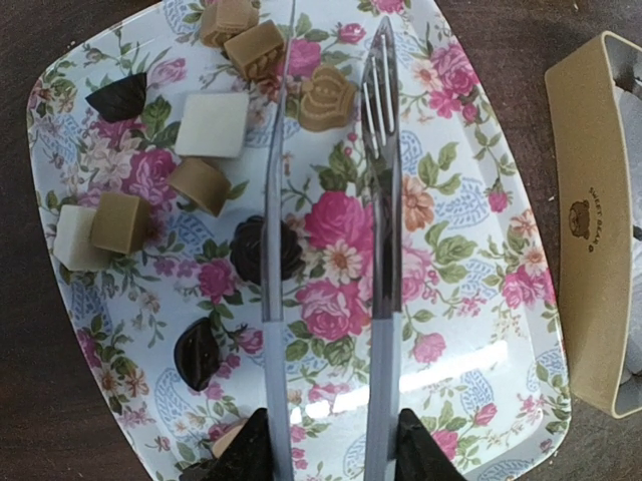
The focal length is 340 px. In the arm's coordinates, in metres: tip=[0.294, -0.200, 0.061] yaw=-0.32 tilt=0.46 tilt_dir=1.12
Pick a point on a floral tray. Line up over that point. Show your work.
Floral tray: pixel (485, 381)
Going straight down, the gripper lands at: (326, 373)
Offset right in the image ≈ 0.079 m
Offset up in the image ≈ -0.011 m
Image right, in the arm's axes = (cos(yaw), sin(yaw)) = (cos(-0.32), sin(-0.32)) = (0.949, -0.315)
Image up, in the arm's axes = (-sin(yaw), cos(yaw)) = (0.315, 0.949)
Move = offset right * image right + offset up * image up = 0.079 * (0.949, -0.315) + (-0.011) * (0.315, 0.949) = (0.072, -0.035) m
New position = tip + move = (0.294, -0.200) + (0.072, -0.035) = (0.366, -0.235) m
Length of the move = sqrt(0.072^2 + (-0.035)^2) = 0.080 m
Lined up to begin with (within 0.02 m)? 0.080 >= 0.02, so no
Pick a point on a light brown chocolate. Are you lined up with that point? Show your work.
Light brown chocolate: pixel (255, 50)
Going straight down, the gripper lands at: (326, 373)
Offset right in the image ≈ -0.031 m
Offset up in the image ≈ 0.135 m
Image right, in the arm's axes = (cos(yaw), sin(yaw)) = (cos(-0.32), sin(-0.32)) = (0.949, -0.315)
Image up, in the arm's axes = (-sin(yaw), cos(yaw)) = (0.315, 0.949)
Move = offset right * image right + offset up * image up = -0.031 * (0.949, -0.315) + 0.135 * (0.315, 0.949) = (0.013, 0.138) m
New position = tip + move = (0.294, -0.200) + (0.013, 0.138) = (0.307, -0.062) m
Length of the move = sqrt(0.013^2 + 0.138^2) = 0.139 m
Lined up (within 0.02 m)? 0.139 >= 0.02, so no
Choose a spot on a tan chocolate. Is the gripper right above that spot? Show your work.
Tan chocolate: pixel (121, 220)
Going straight down, the gripper lands at: (326, 373)
Offset right in the image ≈ -0.083 m
Offset up in the image ≈ 0.064 m
Image right, in the arm's axes = (cos(yaw), sin(yaw)) = (cos(-0.32), sin(-0.32)) = (0.949, -0.315)
Image up, in the arm's axes = (-sin(yaw), cos(yaw)) = (0.315, 0.949)
Move = offset right * image right + offset up * image up = -0.083 * (0.949, -0.315) + 0.064 * (0.315, 0.949) = (-0.059, 0.087) m
New position = tip + move = (0.294, -0.200) + (-0.059, 0.087) = (0.235, -0.113) m
Length of the move = sqrt((-0.059)^2 + 0.087^2) = 0.105 m
Lined up (within 0.02 m)? 0.105 >= 0.02, so no
